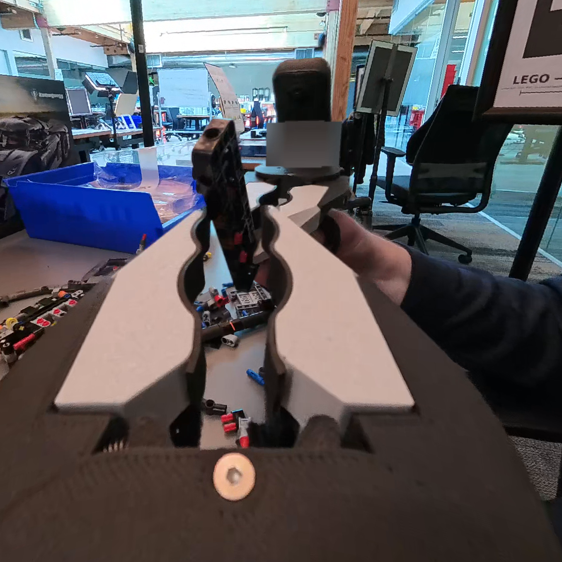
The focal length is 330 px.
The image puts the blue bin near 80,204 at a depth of 0.452 m.
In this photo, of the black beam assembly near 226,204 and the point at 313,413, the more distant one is the black beam assembly near 226,204.
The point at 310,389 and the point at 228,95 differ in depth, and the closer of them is the point at 310,389.
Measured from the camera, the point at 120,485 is 0.049 m away.
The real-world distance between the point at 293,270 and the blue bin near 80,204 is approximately 0.481 m.
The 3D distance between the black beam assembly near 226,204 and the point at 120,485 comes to 0.105 m.
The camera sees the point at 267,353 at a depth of 0.079 m.
